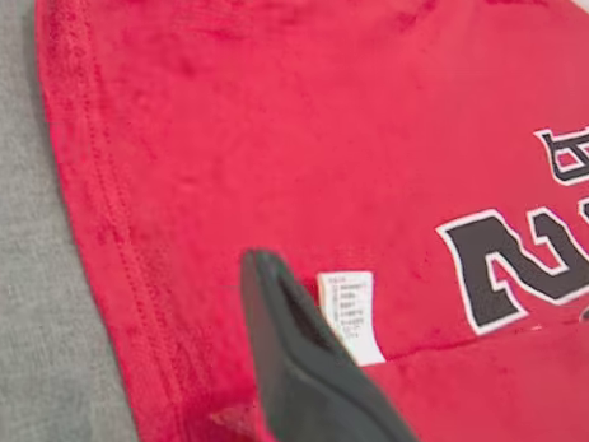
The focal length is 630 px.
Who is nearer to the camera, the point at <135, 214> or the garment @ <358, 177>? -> The point at <135, 214>
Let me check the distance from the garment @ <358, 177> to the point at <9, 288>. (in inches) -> 5.5 inches
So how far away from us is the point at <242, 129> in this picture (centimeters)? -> 22.8 centimeters
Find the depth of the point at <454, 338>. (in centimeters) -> 25.4 centimeters
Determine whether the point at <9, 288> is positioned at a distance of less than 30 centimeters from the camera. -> Yes
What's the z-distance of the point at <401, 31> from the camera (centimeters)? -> 30.2 centimeters
